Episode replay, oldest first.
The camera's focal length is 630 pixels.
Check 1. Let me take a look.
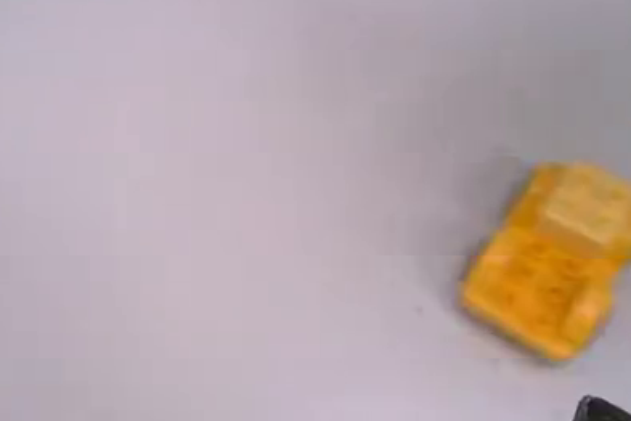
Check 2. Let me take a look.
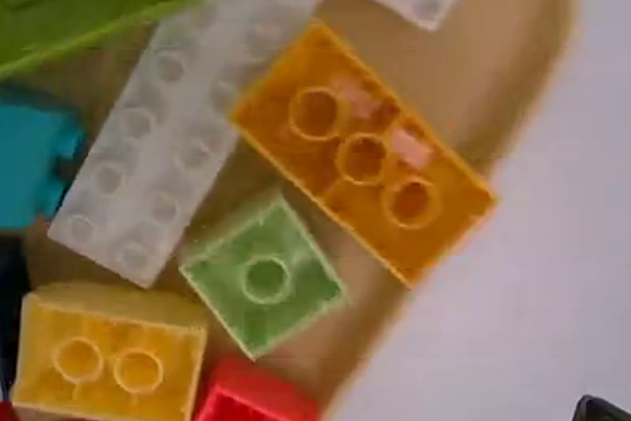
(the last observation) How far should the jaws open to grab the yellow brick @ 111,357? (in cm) I'd estimate 4.8 centimetres.
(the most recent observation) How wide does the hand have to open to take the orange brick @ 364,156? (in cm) About 3.2 centimetres, judging by the image.
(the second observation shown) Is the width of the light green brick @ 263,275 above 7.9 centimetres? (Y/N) N
